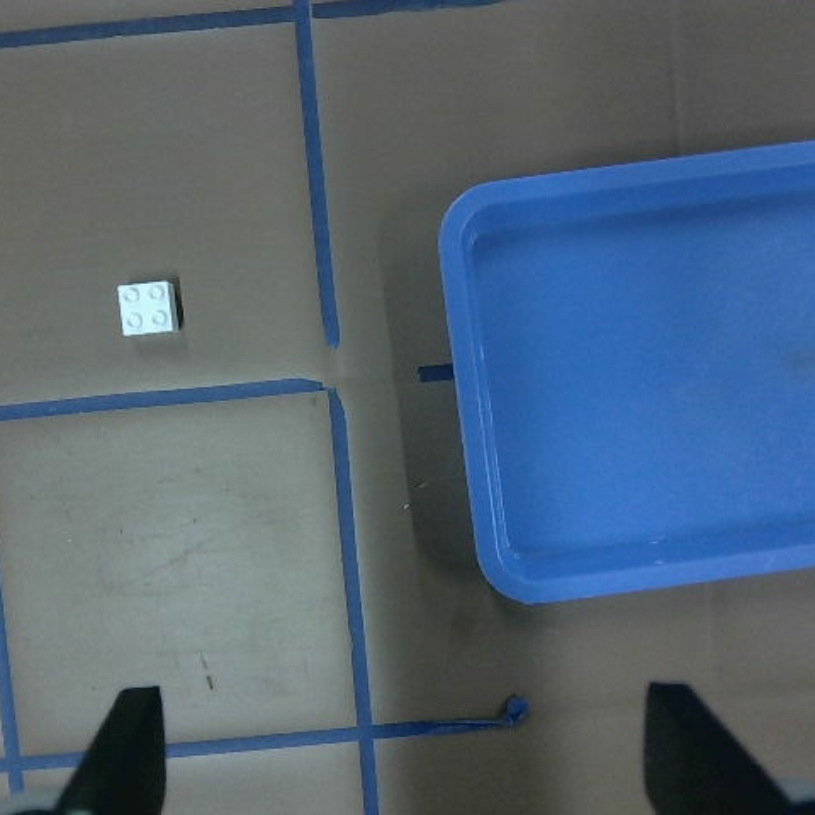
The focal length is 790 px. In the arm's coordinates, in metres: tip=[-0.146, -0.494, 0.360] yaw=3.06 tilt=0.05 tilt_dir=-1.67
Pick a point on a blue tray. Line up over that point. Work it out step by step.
Blue tray: pixel (669, 323)
Going straight down, the gripper lands at: (366, 468)
Gap right in the image ≈ 0.200 m
Gap up in the image ≈ 0.096 m
Image right, in the arm's axes = (cos(yaw), sin(yaw)) = (cos(3.06), sin(3.06)) = (-0.997, 0.082)
Image up, in the arm's axes = (-sin(yaw), cos(yaw)) = (-0.082, -0.997)
Move = gap right · image right + gap up · image up = 0.200 · (-0.997, 0.082) + 0.096 · (-0.082, -0.997) = (-0.207, -0.079) m
Goal = tip + move = (-0.146, -0.494) + (-0.207, -0.079) = (-0.353, -0.573) m
Distance to move = √((-0.207)² + (-0.079)²) = 0.222 m
Lined up to begin with (within 0.02 m)? 0.222 ≥ 0.02, so no
